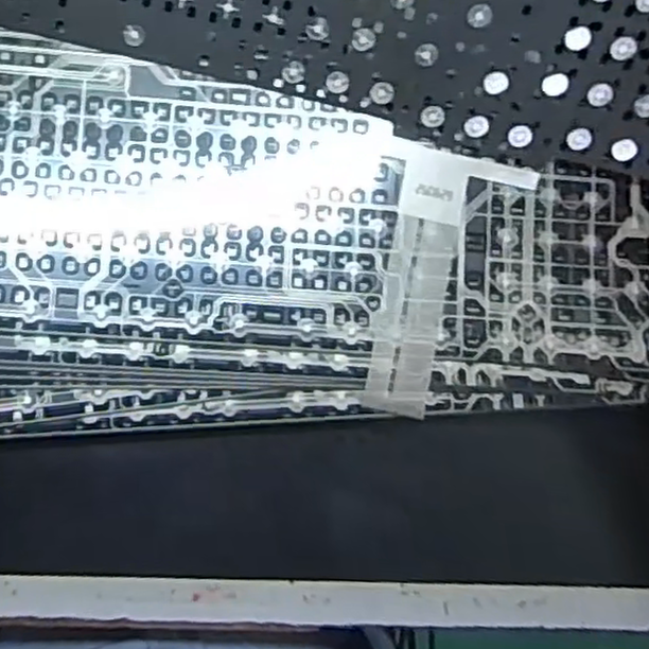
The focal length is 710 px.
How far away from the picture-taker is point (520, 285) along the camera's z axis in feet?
1.079

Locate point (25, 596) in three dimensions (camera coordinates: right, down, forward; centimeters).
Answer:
(-12.7, 11.4, 29.3)

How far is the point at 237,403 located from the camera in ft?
0.976

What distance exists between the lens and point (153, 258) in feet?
0.930

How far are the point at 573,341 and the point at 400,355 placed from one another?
75 mm

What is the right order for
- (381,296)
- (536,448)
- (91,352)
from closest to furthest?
(91,352) → (381,296) → (536,448)

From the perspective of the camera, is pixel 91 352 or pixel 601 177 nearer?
pixel 91 352

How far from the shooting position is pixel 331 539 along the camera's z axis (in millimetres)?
329

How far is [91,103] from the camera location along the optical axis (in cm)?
27.6

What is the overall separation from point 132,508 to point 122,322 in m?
0.085

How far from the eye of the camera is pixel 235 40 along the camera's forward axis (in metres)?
0.285

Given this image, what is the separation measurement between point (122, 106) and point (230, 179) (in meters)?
0.055

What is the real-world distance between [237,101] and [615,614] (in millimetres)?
287

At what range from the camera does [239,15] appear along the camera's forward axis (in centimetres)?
28.0

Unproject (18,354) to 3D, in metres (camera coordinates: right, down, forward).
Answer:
(-0.122, 0.012, 0.268)

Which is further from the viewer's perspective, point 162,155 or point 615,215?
point 615,215

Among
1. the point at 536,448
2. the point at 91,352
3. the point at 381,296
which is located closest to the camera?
the point at 91,352

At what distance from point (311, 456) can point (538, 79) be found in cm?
18.5

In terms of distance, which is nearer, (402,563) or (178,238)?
(178,238)

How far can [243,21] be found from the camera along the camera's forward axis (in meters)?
0.281

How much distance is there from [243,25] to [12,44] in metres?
0.097

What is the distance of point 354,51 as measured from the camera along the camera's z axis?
0.293 meters

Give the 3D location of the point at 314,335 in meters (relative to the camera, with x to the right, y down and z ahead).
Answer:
(-0.007, 0.003, 0.304)
